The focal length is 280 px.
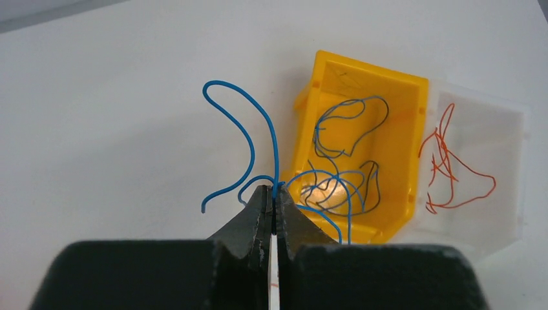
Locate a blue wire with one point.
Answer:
[249,138]

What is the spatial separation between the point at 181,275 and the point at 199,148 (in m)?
0.296

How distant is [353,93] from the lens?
1.059 ft

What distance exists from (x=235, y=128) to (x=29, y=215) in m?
0.228

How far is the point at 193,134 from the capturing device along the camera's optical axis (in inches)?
12.46

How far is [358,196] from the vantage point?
1.089 feet

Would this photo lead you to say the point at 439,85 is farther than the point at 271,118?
No

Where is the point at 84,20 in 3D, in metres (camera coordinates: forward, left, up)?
(0.311, 0.217, 0.154)

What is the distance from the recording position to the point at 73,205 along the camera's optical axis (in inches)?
11.39

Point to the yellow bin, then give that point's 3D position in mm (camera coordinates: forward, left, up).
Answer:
(362, 145), at (341, -103, 14)

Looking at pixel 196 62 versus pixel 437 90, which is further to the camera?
pixel 196 62

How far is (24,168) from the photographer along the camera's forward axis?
0.286 meters

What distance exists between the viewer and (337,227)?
0.282 meters

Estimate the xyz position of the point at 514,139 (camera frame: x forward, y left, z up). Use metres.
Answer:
(0.296, -0.253, 0.019)

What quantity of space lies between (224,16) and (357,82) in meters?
0.179

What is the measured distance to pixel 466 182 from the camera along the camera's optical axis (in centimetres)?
34.6

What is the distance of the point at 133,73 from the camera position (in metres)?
0.313

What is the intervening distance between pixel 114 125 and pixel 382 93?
0.295m
